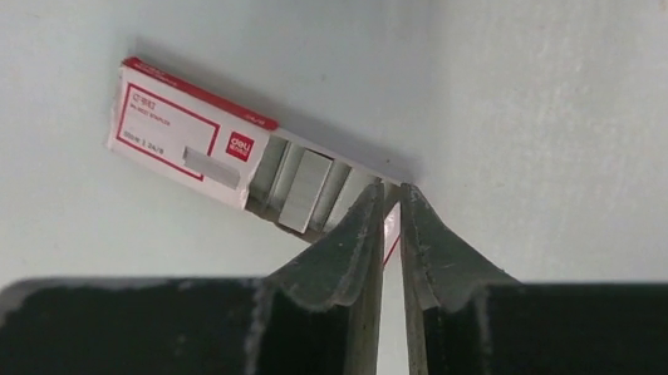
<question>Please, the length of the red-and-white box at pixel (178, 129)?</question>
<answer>0.064 m</answer>
